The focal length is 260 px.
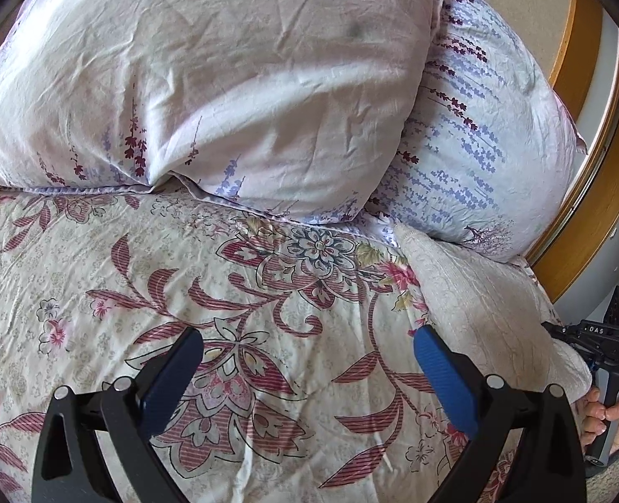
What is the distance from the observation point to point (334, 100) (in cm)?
16.6

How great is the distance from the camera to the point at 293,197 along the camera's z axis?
212 mm

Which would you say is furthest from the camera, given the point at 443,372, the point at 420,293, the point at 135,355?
the point at 420,293

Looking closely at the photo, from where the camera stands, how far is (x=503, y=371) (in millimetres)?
119

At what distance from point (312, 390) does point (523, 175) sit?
0.360 m

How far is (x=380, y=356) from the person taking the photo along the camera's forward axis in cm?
16.6

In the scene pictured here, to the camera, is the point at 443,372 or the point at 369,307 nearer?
the point at 443,372

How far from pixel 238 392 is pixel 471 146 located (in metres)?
0.322

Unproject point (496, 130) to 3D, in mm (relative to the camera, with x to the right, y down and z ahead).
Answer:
(225, -148, 222)

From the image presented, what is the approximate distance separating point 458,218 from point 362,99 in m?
0.209

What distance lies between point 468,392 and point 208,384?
0.119 metres

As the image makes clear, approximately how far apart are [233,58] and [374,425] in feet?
0.816

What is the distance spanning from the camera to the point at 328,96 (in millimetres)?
162

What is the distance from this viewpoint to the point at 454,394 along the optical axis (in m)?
0.067

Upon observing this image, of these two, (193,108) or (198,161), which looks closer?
(193,108)

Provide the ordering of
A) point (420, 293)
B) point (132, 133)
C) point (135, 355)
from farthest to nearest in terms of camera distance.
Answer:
point (420, 293)
point (132, 133)
point (135, 355)

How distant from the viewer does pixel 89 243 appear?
0.457ft

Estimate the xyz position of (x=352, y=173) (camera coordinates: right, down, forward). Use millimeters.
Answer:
(36, -66, 209)

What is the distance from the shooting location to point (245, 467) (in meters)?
0.085

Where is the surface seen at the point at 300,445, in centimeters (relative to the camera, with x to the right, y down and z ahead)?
(-0.4, 9.7, 10.1)

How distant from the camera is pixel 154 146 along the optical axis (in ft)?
0.511

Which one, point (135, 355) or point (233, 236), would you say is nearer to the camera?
point (135, 355)

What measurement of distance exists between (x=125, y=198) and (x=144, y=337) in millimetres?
134
